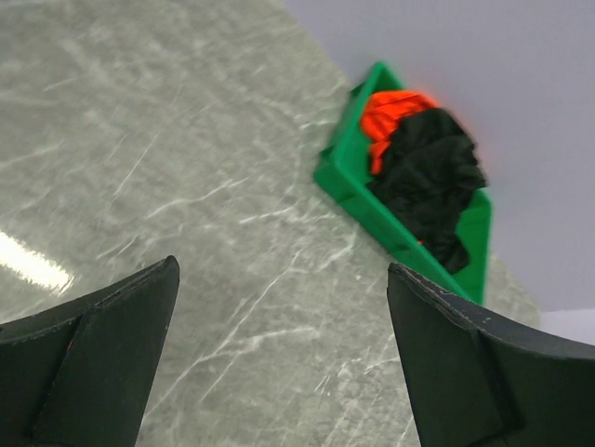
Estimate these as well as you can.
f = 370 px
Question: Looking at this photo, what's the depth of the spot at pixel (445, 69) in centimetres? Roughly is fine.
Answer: 54cm

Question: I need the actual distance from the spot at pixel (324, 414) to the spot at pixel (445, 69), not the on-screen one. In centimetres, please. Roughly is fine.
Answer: 51cm

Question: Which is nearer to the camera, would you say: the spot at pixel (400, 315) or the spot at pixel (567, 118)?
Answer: The spot at pixel (400, 315)

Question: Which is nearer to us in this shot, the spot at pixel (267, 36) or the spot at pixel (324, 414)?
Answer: The spot at pixel (324, 414)

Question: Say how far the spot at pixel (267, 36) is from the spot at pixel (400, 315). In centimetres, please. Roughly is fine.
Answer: 49cm

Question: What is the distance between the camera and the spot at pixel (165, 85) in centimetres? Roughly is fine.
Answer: 39cm

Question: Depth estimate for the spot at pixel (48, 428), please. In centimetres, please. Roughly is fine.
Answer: 7cm

